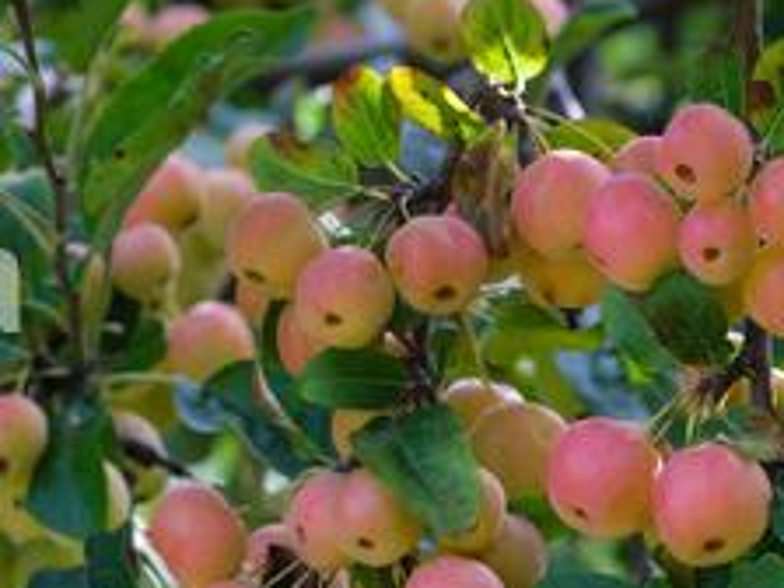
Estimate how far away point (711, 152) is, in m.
0.993
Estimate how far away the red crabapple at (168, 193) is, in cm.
131.0
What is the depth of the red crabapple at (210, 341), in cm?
125.3
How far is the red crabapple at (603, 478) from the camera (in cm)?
100.1
